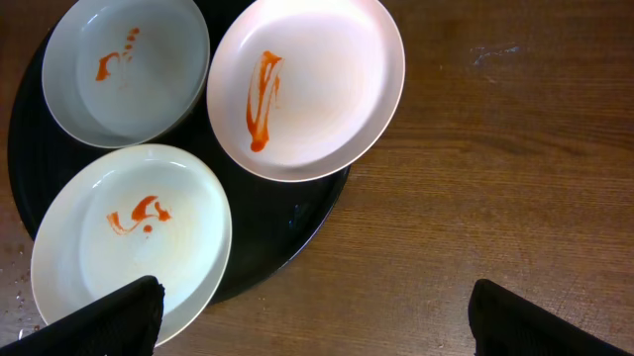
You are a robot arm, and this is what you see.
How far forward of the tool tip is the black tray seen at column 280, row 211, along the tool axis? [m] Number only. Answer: 0.190
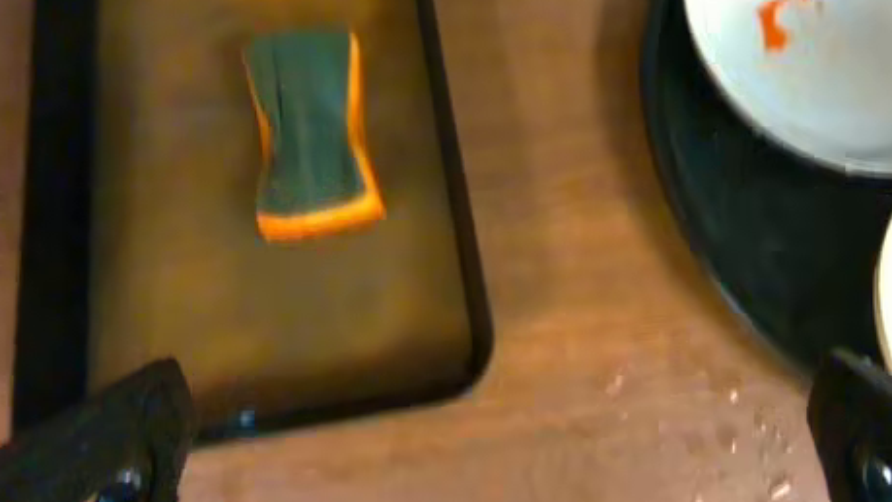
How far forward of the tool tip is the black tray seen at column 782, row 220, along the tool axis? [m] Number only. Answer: 0.198
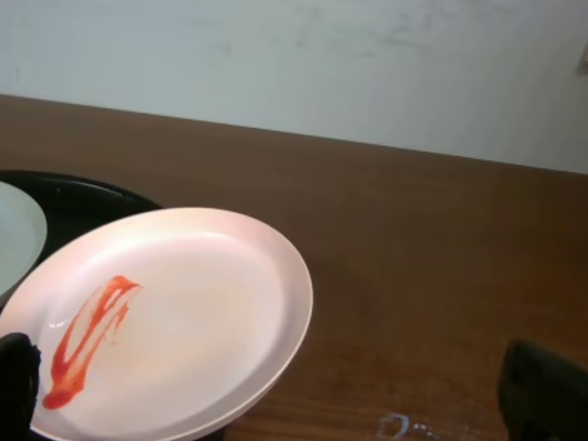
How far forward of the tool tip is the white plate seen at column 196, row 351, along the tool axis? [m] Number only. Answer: 0.143
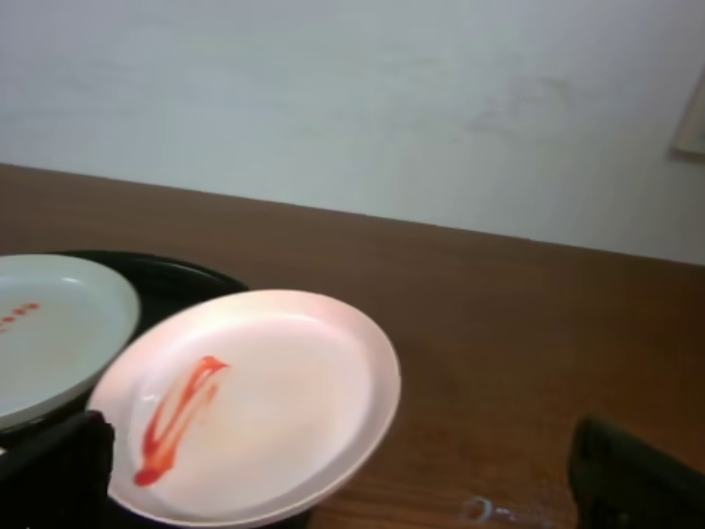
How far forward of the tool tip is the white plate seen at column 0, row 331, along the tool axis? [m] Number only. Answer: 0.222
